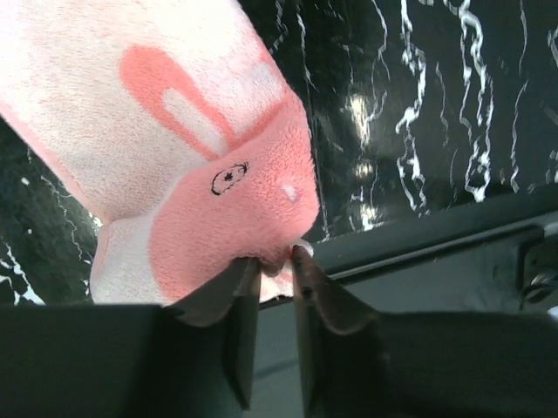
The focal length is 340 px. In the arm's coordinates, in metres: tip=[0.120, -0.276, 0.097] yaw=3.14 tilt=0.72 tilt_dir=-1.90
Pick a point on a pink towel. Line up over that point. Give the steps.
Pink towel: at (158, 104)
Going straight down, the gripper lands at: (275, 256)
Gap right in the image ~ -0.049 m
Gap up in the image ~ 0.069 m
Image right, in the arm's axes = (cos(yaw), sin(yaw)) = (cos(3.14), sin(3.14)) = (-1.000, 0.002)
Image up, in the arm's axes = (-sin(yaw), cos(yaw)) = (-0.002, -1.000)
Move = gap right * image right + gap up * image up = -0.049 * (-1.000, 0.002) + 0.069 * (-0.002, -1.000) = (0.049, -0.069) m
Target = tip + move = (0.120, -0.276) + (0.049, -0.069) = (0.169, -0.345) m
Length of the move = sqrt(0.049**2 + (-0.069)**2) = 0.085 m
Lined up already (within 0.02 m)? 0.085 >= 0.02, so no
